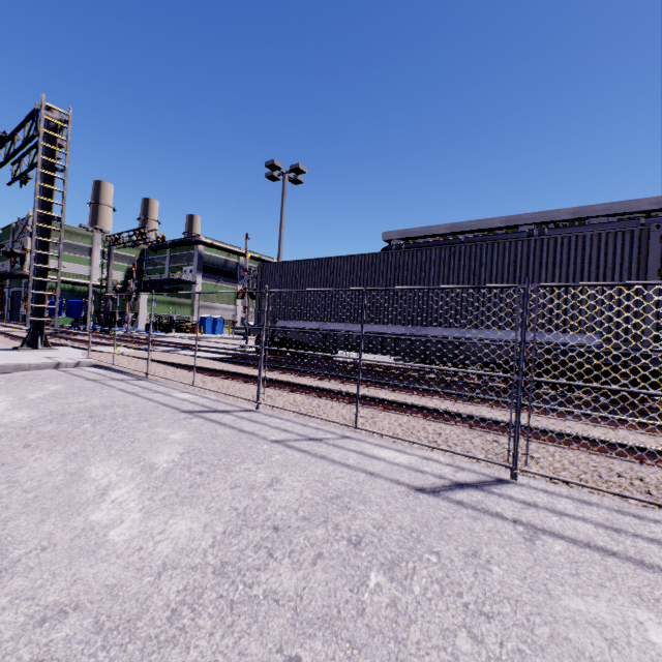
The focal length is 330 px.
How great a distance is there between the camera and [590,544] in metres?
2.58

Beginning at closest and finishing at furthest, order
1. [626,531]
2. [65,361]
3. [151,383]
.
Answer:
[626,531] → [151,383] → [65,361]

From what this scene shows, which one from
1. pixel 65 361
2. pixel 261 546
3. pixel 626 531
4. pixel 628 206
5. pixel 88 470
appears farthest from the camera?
pixel 628 206

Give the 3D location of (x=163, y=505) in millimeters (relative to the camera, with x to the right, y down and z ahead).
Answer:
(-1537, 1603, 3045)

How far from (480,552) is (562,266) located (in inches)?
311

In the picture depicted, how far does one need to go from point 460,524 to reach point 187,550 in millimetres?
2180

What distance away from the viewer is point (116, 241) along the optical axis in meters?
27.9

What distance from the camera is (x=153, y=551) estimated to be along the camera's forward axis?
256cm

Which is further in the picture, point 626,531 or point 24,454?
point 24,454

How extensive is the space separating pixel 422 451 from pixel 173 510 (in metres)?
3.03

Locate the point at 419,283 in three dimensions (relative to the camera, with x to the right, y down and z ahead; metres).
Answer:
(2.68, -1.43, 10.05)

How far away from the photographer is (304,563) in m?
2.33

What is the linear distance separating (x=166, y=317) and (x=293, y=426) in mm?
45103

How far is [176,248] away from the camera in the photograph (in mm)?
54344

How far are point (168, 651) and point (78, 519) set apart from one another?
1784 millimetres

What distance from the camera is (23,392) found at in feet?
21.9

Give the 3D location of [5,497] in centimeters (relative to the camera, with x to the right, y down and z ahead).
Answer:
(-322, 164, 327)

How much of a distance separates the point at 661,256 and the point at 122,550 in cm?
1020

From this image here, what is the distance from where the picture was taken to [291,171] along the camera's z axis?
17.3 meters

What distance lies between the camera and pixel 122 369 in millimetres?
9219

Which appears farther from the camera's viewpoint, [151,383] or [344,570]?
[151,383]

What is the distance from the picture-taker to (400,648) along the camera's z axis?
1783mm

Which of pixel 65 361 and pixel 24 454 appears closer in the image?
pixel 24 454
